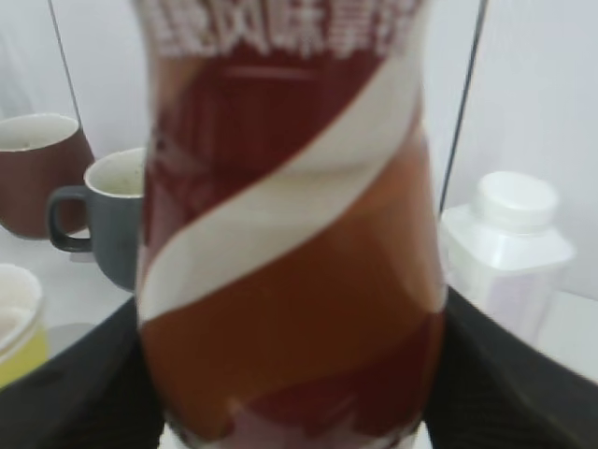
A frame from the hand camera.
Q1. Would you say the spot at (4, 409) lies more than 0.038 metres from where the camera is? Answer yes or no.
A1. Yes

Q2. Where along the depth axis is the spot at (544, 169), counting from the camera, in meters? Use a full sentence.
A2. The estimated depth of the spot at (544, 169) from the camera is 0.320 metres.

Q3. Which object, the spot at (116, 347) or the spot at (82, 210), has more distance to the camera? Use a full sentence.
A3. Ranking the spot at (116, 347) and the spot at (82, 210) by depth, the farther comes out as the spot at (82, 210).

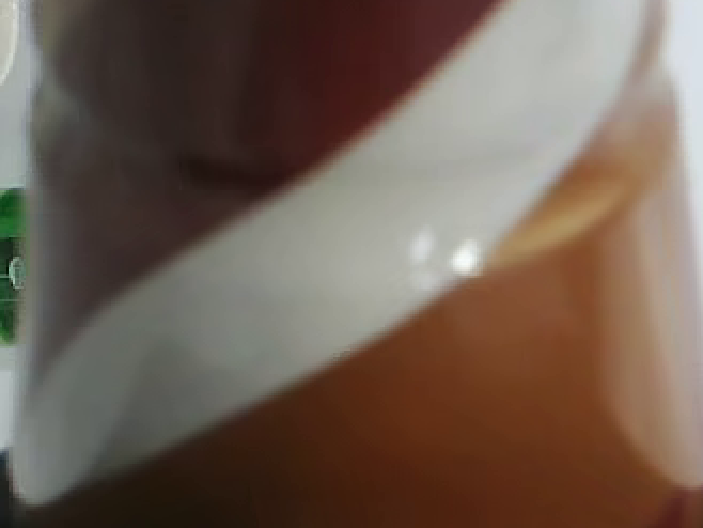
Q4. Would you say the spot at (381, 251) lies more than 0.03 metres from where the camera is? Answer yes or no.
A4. Yes

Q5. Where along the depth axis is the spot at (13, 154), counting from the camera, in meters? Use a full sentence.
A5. The estimated depth of the spot at (13, 154) from the camera is 0.516 metres.

